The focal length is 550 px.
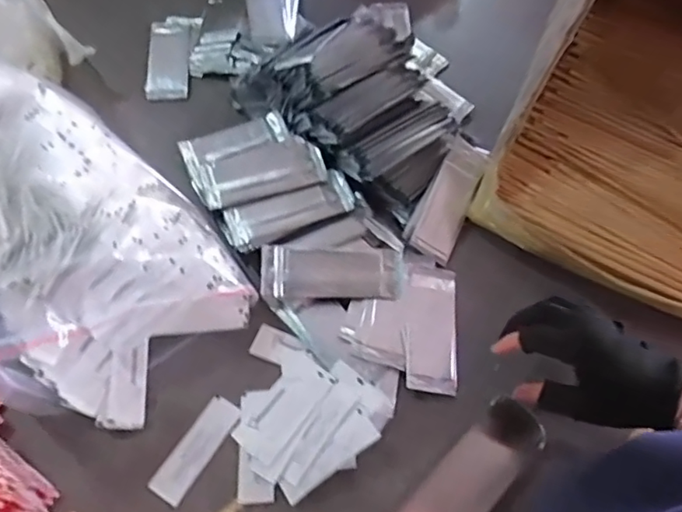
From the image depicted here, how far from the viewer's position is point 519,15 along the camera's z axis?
863mm

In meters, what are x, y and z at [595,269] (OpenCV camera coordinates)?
(0.246, 0.013, 0.535)

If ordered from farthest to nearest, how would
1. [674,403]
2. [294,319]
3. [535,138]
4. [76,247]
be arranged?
[535,138] → [294,319] → [76,247] → [674,403]

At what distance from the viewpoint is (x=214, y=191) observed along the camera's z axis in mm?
545

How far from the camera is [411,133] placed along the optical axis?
553 mm

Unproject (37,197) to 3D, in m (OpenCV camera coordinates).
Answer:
(-0.259, -0.050, 0.473)

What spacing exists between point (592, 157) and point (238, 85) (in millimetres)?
399

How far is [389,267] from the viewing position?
1.777ft

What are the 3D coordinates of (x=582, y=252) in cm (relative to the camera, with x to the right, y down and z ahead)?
(23.6, -0.3, 54.1)

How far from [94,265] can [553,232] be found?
1.406 ft

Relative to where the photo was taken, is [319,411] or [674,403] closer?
[674,403]

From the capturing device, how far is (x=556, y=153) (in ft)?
1.965

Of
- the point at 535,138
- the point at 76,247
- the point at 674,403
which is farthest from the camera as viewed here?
the point at 535,138

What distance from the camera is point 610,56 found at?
65.7 centimetres

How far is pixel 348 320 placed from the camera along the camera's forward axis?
527mm

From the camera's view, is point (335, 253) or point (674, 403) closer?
point (674, 403)

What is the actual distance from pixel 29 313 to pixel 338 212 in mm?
290

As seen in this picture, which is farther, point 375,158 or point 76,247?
point 375,158

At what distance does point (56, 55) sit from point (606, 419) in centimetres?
66.0

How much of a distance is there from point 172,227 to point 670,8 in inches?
24.28

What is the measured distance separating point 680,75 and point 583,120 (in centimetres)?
13.6

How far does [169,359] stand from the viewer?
0.509 meters

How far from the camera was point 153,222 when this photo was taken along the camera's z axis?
482 mm
